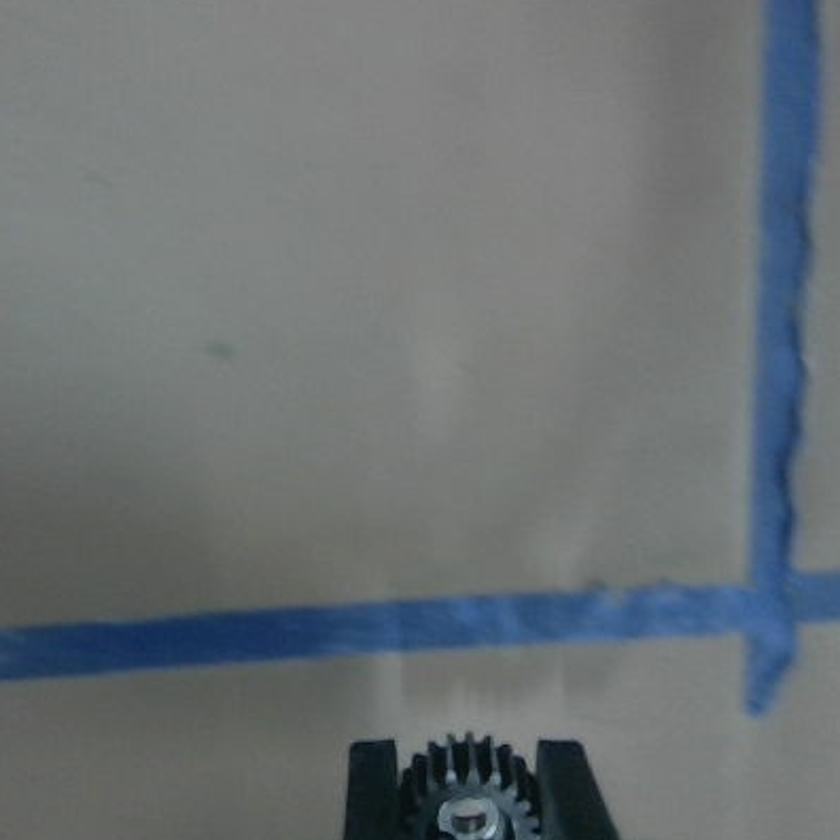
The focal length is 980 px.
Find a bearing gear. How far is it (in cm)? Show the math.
Position in the image: (471, 800)
Opposite edges: (404, 813), (537, 813)
Size in pixels = 537 − 404 = 133 px
Real size ≈ 1.9 cm
Depth = focal length × real size / size in pixels = 980 × 1.9 / 133 = 14.0 cm
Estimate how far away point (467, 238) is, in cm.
16.0
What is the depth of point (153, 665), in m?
0.177
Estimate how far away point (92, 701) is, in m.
0.178
